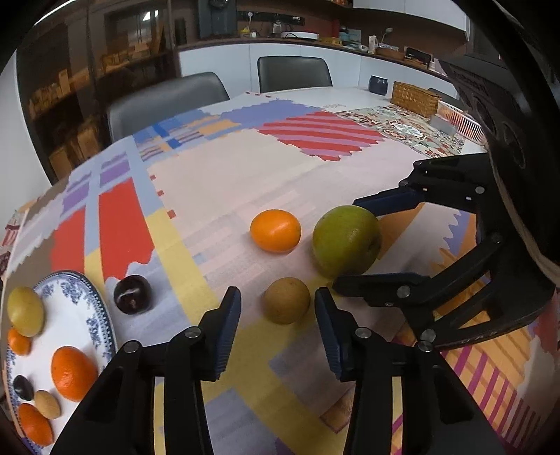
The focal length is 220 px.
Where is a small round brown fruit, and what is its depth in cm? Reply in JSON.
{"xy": [286, 299], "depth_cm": 11.7}
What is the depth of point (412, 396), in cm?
4.7
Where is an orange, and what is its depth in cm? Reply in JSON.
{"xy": [275, 229], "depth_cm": 14.8}
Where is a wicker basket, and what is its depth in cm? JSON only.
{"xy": [419, 100], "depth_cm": 51.9}
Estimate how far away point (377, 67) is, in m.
1.28
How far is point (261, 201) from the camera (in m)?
0.21
